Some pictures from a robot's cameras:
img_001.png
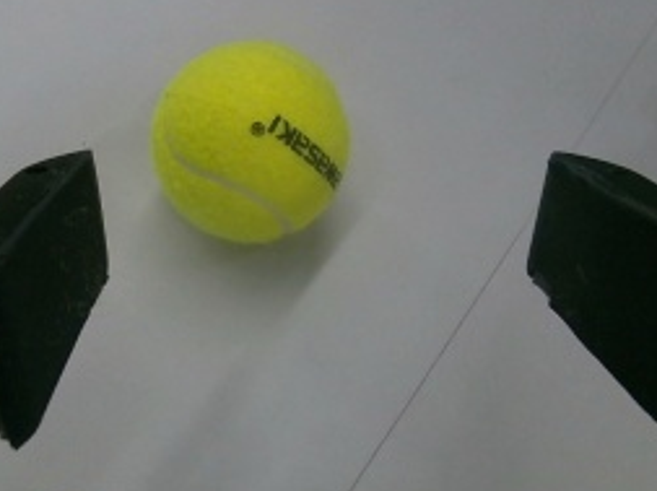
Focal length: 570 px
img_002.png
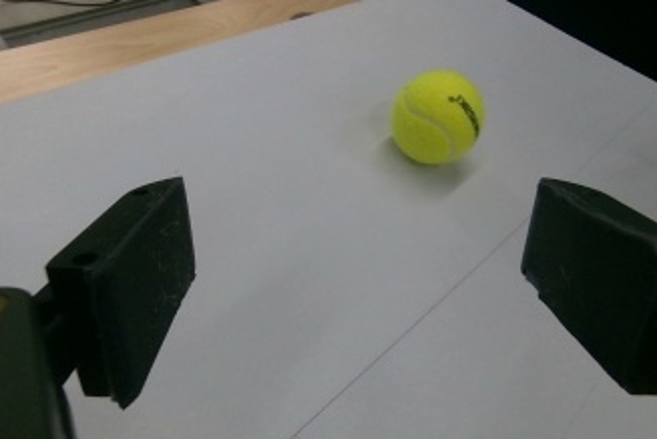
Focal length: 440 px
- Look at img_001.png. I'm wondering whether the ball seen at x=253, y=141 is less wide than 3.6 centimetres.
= No
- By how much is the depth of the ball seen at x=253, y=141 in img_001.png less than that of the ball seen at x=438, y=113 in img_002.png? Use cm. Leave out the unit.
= 12.8
